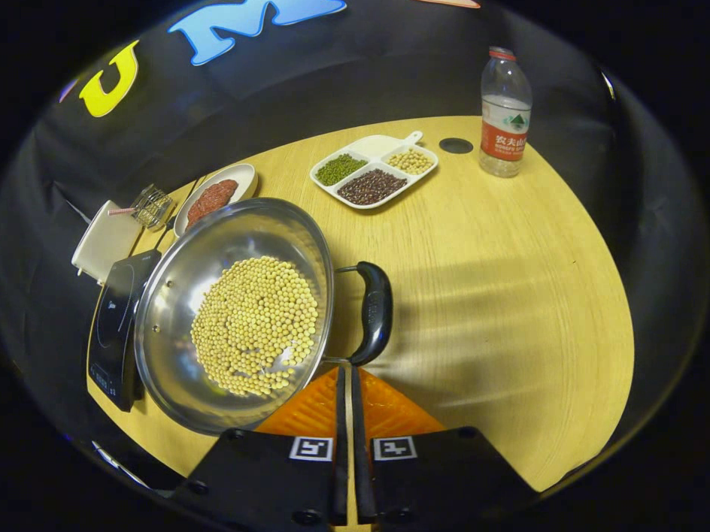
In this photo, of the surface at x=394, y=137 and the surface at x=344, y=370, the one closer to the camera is the surface at x=344, y=370.
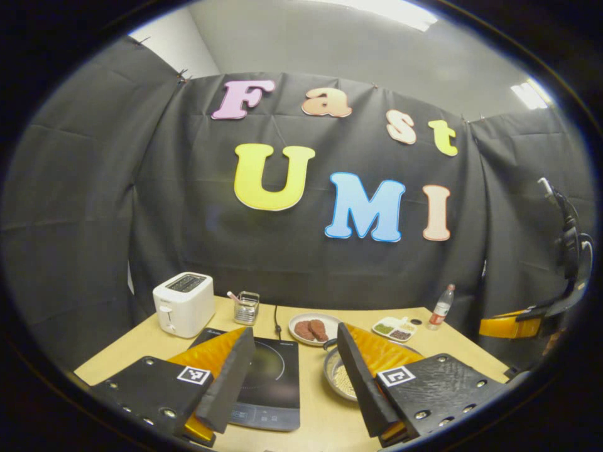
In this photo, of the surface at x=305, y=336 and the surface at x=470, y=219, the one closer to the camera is the surface at x=305, y=336.
